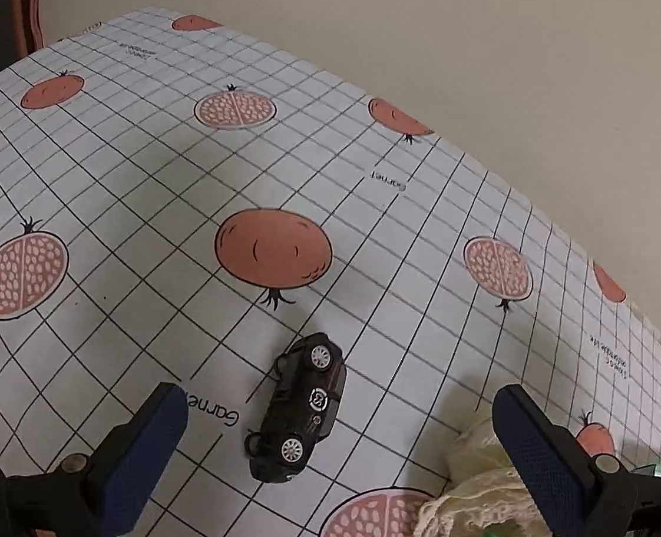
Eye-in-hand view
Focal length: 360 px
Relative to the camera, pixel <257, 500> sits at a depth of 14 centimeters.
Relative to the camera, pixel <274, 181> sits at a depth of 25 centimeters.
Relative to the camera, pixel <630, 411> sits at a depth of 23 centimeters.
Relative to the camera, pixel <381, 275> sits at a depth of 23 centimeters.
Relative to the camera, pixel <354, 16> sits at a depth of 34 centimeters.
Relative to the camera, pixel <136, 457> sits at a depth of 7 centimeters.
